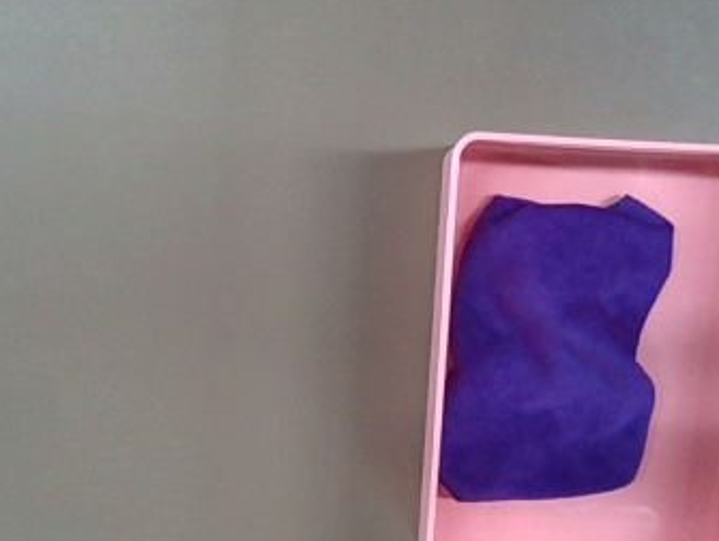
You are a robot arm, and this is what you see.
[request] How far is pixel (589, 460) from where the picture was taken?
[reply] I'd estimate 589 millimetres.
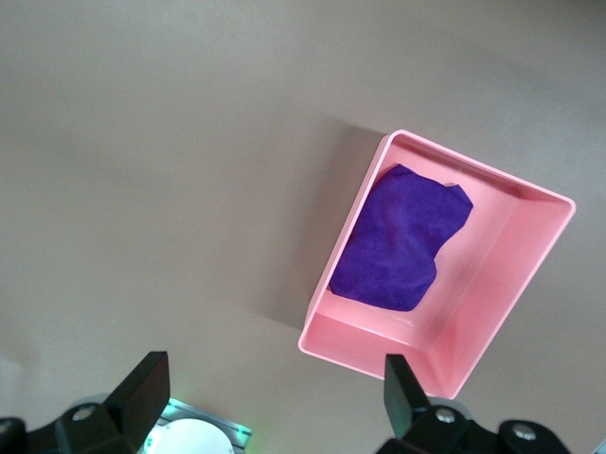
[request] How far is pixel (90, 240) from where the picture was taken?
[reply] I'd estimate 580 millimetres.
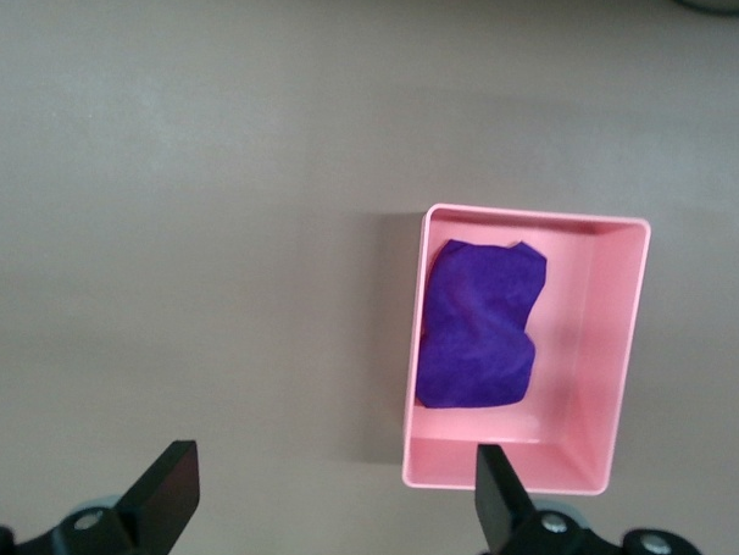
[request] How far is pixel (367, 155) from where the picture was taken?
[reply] I'd estimate 575 millimetres.
